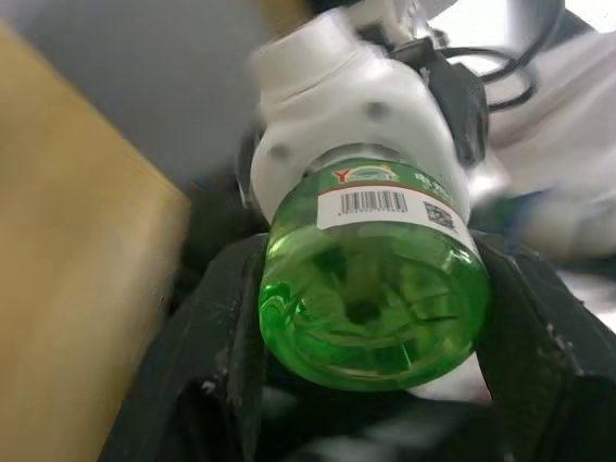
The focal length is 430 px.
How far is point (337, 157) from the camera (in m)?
0.11
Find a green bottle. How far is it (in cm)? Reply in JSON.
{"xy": [375, 290], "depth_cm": 7.2}
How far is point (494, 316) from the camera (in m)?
0.08
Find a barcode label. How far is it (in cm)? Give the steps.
Pixel: (369, 200)
Endpoints: (340, 202), (405, 201)
Size in the image = sqrt((405 - 340)**2 + (202 - 201)**2) = 65 px
Physical size ~ 1.1 cm
Distance = focal length * physical size / size in the image = 430 * 1.1 / 65 = 7.3 cm
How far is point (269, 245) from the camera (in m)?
0.08
